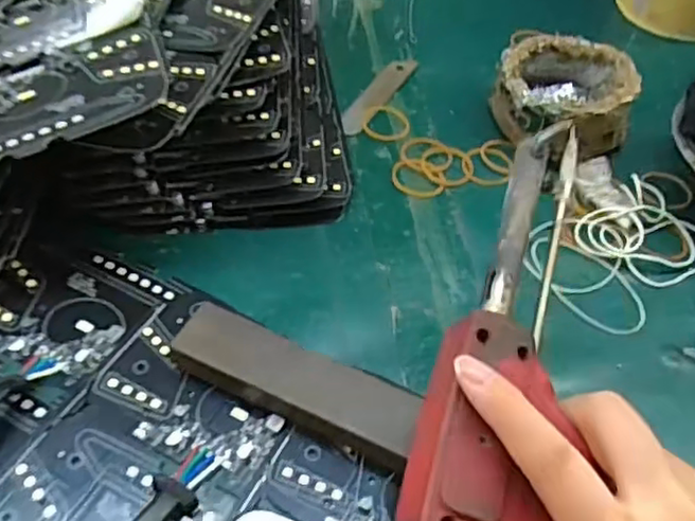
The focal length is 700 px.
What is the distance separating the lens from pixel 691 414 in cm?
32.7

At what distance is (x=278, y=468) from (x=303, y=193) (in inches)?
6.12

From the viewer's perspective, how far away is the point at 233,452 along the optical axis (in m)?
0.298

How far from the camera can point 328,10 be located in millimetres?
532

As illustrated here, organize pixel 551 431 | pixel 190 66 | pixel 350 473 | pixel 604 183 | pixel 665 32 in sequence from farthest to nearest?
pixel 665 32, pixel 604 183, pixel 190 66, pixel 350 473, pixel 551 431

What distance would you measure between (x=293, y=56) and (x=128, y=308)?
0.557 feet

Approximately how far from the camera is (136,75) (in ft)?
1.067

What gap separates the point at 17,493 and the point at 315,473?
0.390 ft

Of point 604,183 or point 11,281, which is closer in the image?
point 11,281

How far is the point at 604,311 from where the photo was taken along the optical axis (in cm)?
36.3

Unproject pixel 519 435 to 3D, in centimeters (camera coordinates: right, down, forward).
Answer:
(5.4, 5.5, 21.9)

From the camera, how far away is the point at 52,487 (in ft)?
0.926

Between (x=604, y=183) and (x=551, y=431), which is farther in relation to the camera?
(x=604, y=183)

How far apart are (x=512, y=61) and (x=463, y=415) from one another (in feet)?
0.930

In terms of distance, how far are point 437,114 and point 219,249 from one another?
0.179 m

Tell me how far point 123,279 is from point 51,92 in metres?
0.096

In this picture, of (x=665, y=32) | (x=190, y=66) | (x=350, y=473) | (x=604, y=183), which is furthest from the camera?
(x=665, y=32)

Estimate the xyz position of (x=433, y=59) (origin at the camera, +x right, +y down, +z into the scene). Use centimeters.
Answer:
(6.3, -14.6, 50.9)

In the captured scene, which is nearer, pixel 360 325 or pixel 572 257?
pixel 360 325

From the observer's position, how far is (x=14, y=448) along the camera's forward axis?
29.3 cm

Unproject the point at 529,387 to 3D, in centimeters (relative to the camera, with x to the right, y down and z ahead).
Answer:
(6.3, 4.4, 24.1)

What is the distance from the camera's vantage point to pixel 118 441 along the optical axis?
29.8 centimetres

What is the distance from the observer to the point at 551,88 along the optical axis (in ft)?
1.467
